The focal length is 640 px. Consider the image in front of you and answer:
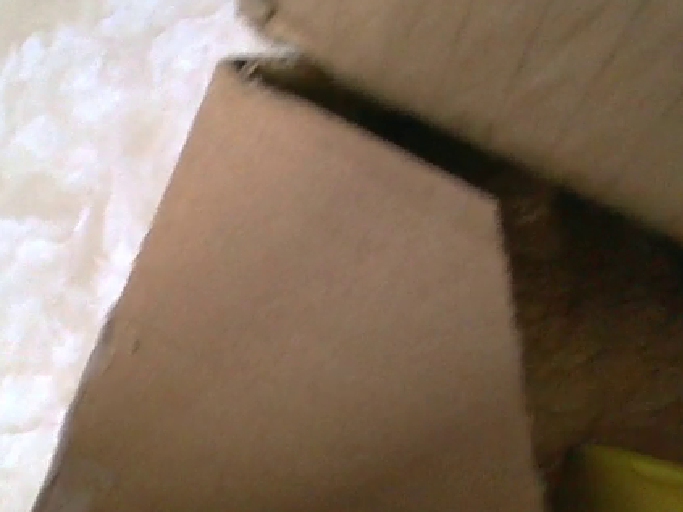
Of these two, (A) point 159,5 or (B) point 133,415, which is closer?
(B) point 133,415

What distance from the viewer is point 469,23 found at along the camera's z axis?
0.076 m

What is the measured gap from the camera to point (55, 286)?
0.294 meters

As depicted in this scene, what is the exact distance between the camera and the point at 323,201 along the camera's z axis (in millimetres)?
81

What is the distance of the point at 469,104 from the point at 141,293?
0.165ft

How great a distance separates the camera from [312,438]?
8.5 centimetres

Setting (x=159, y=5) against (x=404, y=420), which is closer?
(x=404, y=420)

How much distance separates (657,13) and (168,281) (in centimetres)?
6.6

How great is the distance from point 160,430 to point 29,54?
0.269 meters

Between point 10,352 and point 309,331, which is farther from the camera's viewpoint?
point 10,352

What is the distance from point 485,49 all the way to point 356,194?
23mm

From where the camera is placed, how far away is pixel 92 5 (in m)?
0.280

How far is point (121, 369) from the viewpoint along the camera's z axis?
8.9 centimetres

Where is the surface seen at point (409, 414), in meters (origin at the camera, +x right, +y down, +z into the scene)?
(0.008, 0.020, 0.083)

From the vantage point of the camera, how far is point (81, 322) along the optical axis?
29.1cm

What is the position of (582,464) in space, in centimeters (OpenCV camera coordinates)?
(3.3, 2.9, 9.4)

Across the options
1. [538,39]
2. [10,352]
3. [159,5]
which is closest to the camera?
[538,39]

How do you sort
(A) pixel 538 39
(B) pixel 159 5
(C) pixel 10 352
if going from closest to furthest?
(A) pixel 538 39
(B) pixel 159 5
(C) pixel 10 352

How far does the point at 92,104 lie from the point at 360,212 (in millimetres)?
243

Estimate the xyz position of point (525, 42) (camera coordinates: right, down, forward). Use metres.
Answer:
(0.021, -0.024, 0.074)

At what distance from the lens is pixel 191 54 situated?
0.268 m

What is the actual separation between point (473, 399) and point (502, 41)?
1.70 inches

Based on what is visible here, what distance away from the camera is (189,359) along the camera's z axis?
0.285ft
